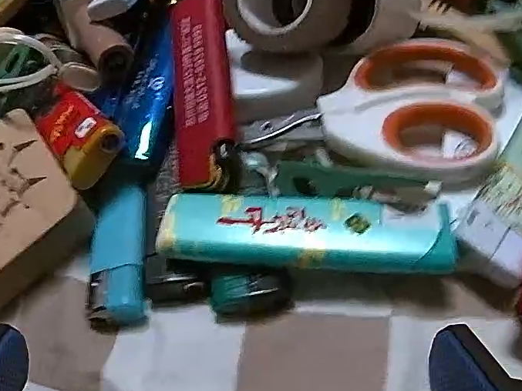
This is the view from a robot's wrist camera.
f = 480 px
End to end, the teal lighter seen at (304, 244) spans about 8.1 cm.
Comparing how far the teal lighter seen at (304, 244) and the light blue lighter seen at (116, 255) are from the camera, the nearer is the teal lighter.
